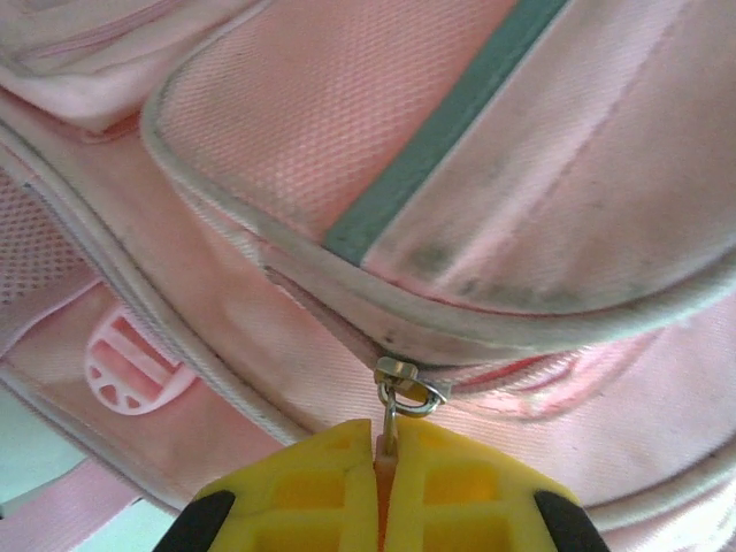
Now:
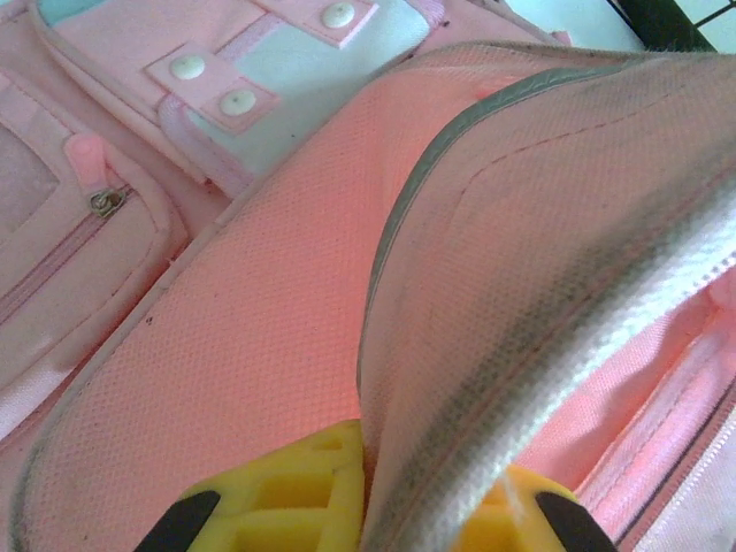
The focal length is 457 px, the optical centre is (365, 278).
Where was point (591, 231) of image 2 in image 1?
moved
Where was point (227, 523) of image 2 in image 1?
on the gripper
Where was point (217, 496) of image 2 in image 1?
on the gripper
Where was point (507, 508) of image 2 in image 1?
on the gripper
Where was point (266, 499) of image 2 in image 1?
on the gripper
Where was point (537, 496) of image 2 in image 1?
on the gripper
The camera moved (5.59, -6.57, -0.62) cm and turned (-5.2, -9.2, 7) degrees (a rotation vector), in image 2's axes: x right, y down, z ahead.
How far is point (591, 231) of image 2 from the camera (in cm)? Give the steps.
In image 1: it moved, so can't triangulate
Depth ≈ 6.0 cm
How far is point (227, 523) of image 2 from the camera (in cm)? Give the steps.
In image 1: it moves with the camera, so can't triangulate
Depth ≈ 5.8 cm
